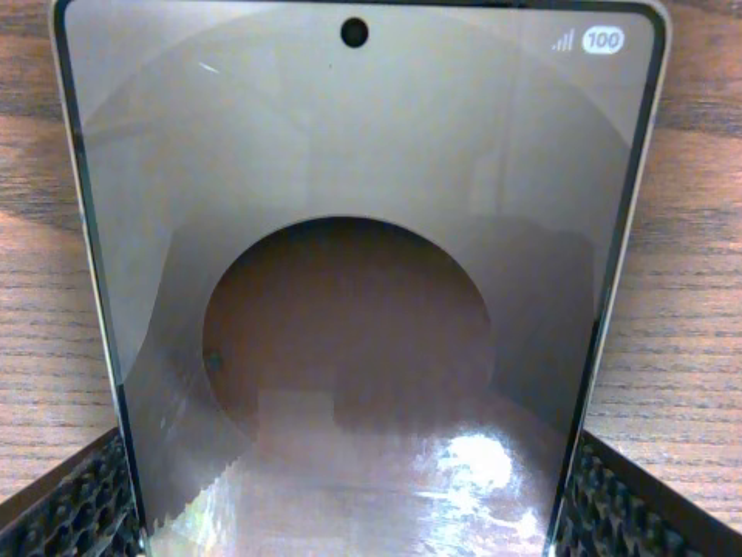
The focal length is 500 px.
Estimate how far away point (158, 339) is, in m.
0.086
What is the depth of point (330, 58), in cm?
6.8
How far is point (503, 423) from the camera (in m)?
0.089
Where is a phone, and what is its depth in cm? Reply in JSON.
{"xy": [360, 161], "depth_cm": 7.3}
